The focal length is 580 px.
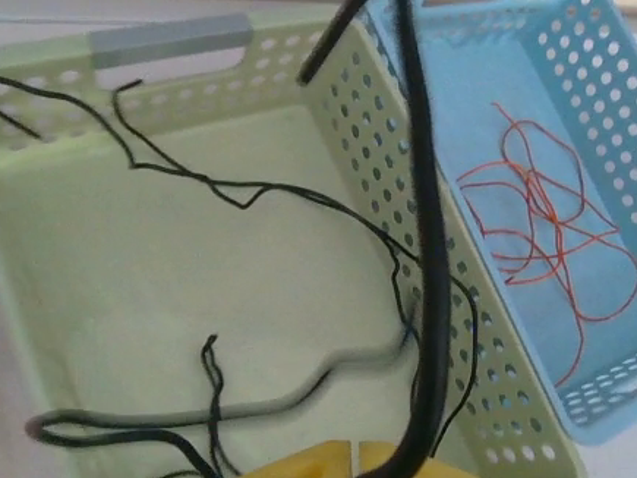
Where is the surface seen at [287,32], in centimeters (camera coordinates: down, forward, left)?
(-11.1, 31.5, 1.6)

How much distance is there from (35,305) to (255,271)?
0.114 meters

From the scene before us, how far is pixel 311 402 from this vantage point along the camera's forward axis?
320mm

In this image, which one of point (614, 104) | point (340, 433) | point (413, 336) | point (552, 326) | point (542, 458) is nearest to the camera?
point (542, 458)

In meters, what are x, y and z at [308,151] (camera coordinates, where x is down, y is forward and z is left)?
(-0.056, 0.375, 0.006)

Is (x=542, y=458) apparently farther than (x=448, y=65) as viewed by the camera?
No

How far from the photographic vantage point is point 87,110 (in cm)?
29.1

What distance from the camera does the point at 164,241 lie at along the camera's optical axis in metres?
0.325

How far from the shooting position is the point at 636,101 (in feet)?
1.335

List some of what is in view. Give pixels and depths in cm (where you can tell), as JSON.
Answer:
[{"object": "black cable", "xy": [426, 273]}, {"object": "green basket", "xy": [18, 66], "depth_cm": 25.3}]

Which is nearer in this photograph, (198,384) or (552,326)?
(198,384)

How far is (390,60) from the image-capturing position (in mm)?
322

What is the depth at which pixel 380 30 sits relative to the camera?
32.6cm

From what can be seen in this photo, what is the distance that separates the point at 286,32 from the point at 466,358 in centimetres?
20.6

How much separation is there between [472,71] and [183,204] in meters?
0.250

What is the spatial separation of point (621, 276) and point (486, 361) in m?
0.188

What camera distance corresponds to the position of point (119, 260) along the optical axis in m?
0.314

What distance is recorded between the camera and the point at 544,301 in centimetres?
39.6
